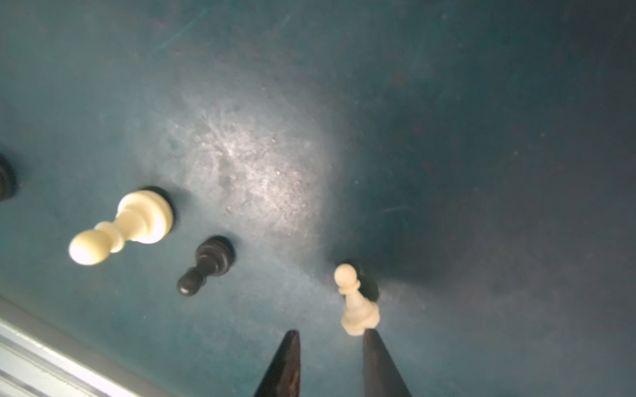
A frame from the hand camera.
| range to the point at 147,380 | 16.1 cm. |
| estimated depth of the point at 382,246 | 11.2 cm. |
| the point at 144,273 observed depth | 13.5 cm. |
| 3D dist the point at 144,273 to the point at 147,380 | 7.1 cm. |
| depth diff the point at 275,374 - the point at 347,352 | -5.8 cm. |
